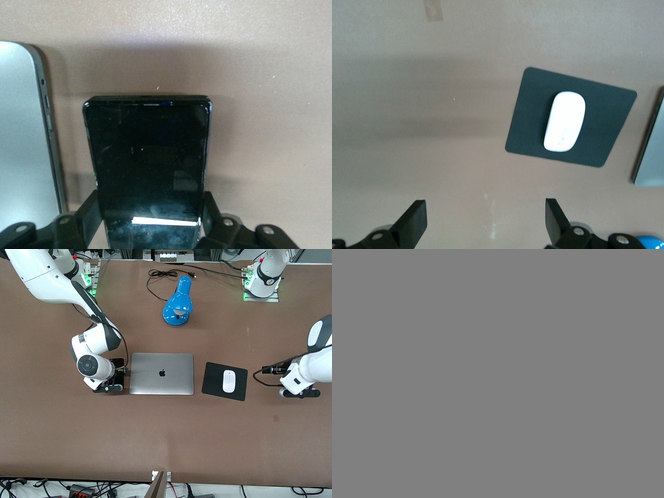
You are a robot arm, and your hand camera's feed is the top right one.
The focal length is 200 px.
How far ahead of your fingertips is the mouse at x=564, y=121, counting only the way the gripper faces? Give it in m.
0.189m
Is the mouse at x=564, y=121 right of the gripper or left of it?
right
